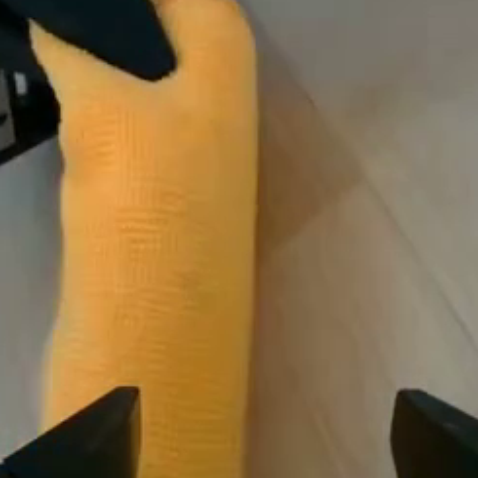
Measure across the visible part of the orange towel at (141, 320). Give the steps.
Physical span ≈ 4.5 cm
Edges: (57, 323), (250, 318)
Apparent span = √((250 - 57)² + (323 - 318)²) = 193 px
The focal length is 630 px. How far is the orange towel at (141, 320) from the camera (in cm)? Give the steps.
Depth = focal length × physical span / apparent span = 630 × 4.5 / 193 = 14.7 cm
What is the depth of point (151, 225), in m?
0.139
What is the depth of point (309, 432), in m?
0.162
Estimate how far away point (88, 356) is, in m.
0.136
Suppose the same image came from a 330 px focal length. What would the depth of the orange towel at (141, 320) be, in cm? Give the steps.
Depth = focal length × physical span / apparent span = 330 × 4.5 / 193 = 7.7 cm
